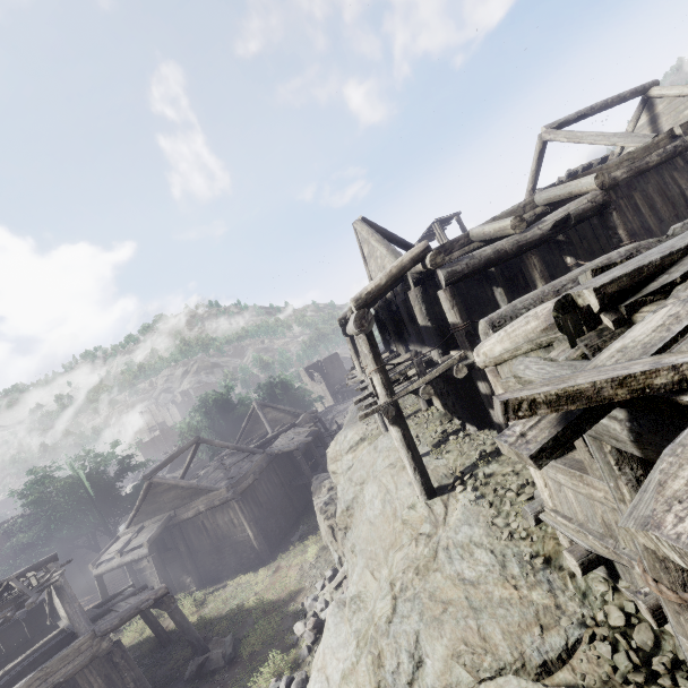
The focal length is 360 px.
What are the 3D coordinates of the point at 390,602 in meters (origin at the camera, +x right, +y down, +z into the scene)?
(0.83, 4.53, 6.43)

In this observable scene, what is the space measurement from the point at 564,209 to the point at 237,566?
24097 millimetres

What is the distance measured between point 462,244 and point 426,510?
765cm

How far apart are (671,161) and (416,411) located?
1214cm

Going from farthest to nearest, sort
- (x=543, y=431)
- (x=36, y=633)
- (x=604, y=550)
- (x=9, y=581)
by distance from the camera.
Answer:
(x=36, y=633), (x=9, y=581), (x=604, y=550), (x=543, y=431)

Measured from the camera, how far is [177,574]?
2293cm

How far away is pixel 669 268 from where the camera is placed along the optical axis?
311cm

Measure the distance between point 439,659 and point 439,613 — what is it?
605 mm

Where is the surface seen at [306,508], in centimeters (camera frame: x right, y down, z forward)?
(-277, 1208, 2687)

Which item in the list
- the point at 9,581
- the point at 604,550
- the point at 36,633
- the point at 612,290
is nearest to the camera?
the point at 612,290

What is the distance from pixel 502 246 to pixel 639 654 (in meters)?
7.61

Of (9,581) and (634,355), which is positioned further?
(9,581)

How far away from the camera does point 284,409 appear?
35356 mm

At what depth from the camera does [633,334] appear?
2.68 m

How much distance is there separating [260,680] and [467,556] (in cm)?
1042

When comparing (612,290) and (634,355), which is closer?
(634,355)

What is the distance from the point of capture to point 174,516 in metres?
22.8

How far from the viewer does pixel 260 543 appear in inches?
837

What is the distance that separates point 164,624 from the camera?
65.1ft

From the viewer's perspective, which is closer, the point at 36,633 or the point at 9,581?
the point at 9,581

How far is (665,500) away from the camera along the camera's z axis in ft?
4.96

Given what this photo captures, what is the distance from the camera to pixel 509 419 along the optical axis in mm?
2069

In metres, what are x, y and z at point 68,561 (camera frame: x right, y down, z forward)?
(-11.99, 9.48, 16.04)
